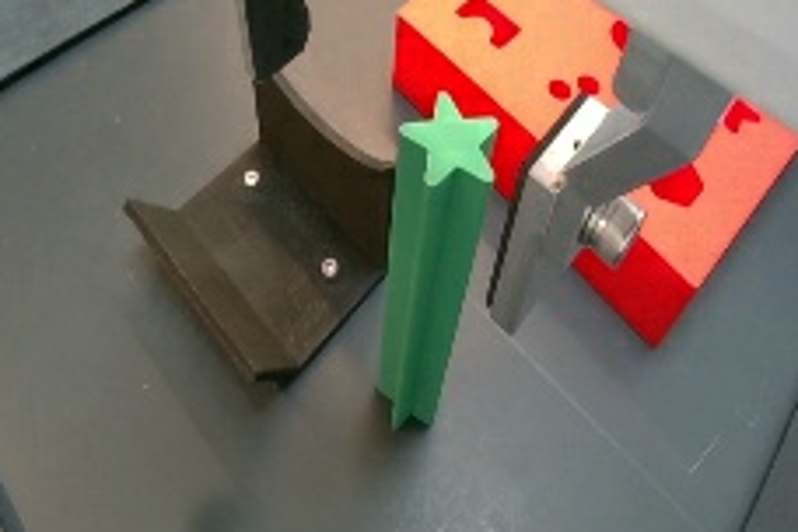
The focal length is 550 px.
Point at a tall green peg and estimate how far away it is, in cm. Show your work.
Location: (418, 288)
Edges: (390, 257), (470, 266)
Size in pixels = √((470 − 390)² + (266 − 257)²) = 81 px
Physical size ≈ 3.3 cm
Depth = focal length × physical size / size in pixels = 550 × 3.3 / 81 = 22.4 cm
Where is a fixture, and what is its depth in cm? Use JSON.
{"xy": [274, 253], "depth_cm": 33.9}
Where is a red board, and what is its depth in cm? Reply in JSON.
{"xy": [498, 64], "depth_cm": 35.6}
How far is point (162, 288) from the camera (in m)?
0.335
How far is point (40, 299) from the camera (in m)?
0.329
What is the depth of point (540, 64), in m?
0.357
